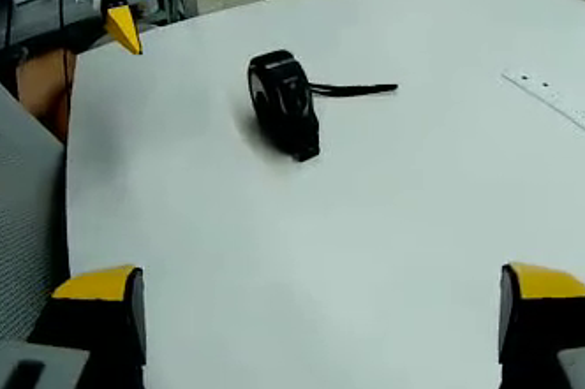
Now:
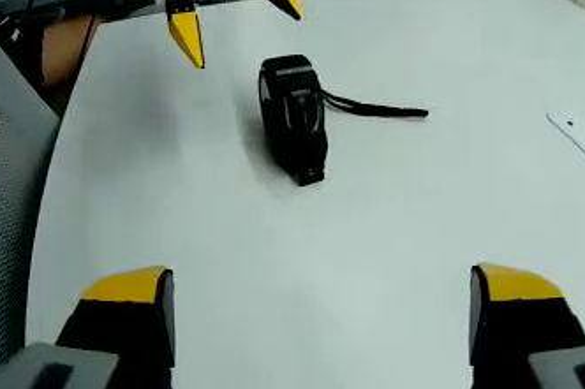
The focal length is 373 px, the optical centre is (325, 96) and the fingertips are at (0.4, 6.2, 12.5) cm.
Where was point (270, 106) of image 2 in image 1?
[263, 97]
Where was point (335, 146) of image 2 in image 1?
[324, 126]
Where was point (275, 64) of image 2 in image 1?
[263, 60]
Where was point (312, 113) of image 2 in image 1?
[303, 97]
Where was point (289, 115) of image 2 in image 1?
[284, 101]
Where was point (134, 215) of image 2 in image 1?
[149, 215]
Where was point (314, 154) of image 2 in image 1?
[308, 133]
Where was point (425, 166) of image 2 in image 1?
[404, 131]
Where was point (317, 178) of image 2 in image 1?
[314, 152]
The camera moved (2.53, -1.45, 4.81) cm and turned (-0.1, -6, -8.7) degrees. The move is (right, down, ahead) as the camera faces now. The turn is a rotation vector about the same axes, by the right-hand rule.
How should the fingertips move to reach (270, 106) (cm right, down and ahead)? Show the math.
Match in image 1: (263, 97)
Lens distortion: small
Corrected for the turn = (263, 97) rotated by (0.1, 6, 8.7) degrees = (303, 90)
Parallax in x = 303 − 270 = 33 px
Pixels from centre = 303 − 325 = -22 px
Depth = (focal length × move right − pixels from centre × move ahead) ÷ parallax = (373 × 2.53 − (-22) × 4.81) ÷ 33 = (943.69 − (-105.82)) ÷ 33 = 1049.51 ÷ 33 = 31.8 cm
Right of the camera = (x − centre x) × depth ÷ focal length = (270 − 325) × 31.8 ÷ 373 = -4.7 cm
Down from the camera = (y − centre y) × depth ÷ focal length = (106 − 96) × 31.8 ÷ 373 = 0.9 cm
Offset = (right, down, depth) − fingertips = (-4.7, 0.9, 31.8) − (0.4, 6.2, 12.5) = (-5.1, -5.3, 19.3) cm
Would the fingertips close on that exact spot? no
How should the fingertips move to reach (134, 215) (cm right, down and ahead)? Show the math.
Match in image 1: (149, 215)
Lens distortion: too large to triangulate
Depth by eye ≈ 26.8 cm
Right of the camera ≈ -15.7 cm
Down from the camera ≈ 9.8 cm
Offset = (right, down, depth) − fingertips = (-15.7, 9.8, 26.8) − (0.4, 6.2, 12.5) = (-16.1, 3.6, 14.3) cm
Would the fingertips close on that exact spot? no
